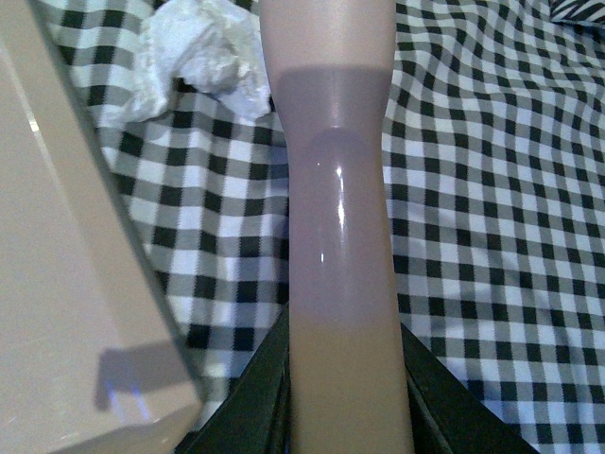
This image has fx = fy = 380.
Does the gap between the lens and pixel (508,330) exceed 10 centimeters? Format: JSON Answer: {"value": true}
Find the beige tool handle. Give the pixel, then the depth in cm. Format: JSON Answer: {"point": [336, 236], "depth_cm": 8}
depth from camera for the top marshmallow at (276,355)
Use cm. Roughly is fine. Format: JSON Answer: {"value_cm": null}
